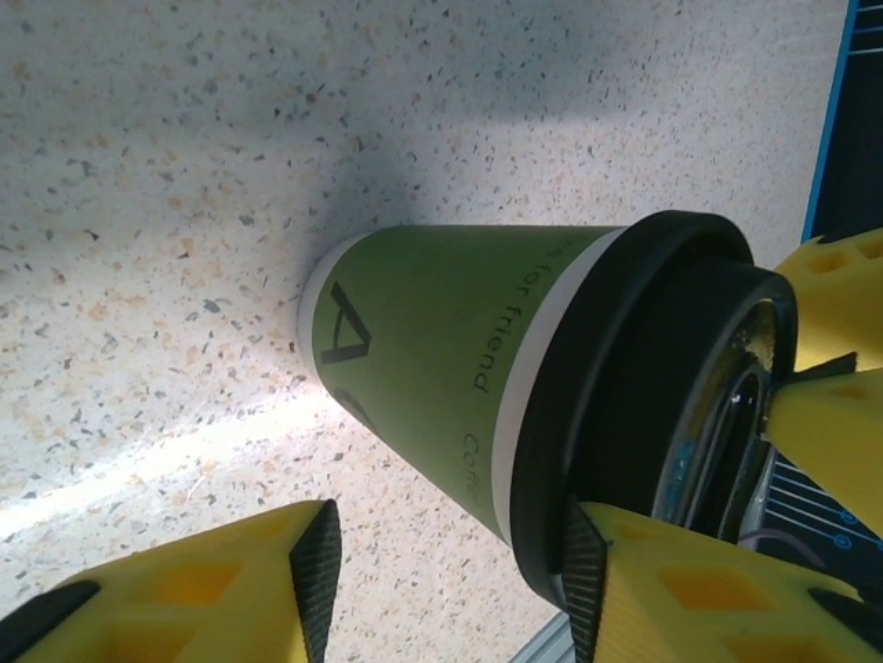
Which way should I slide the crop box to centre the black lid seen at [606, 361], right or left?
right

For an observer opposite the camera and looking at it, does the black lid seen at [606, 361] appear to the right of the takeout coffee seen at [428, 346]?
no

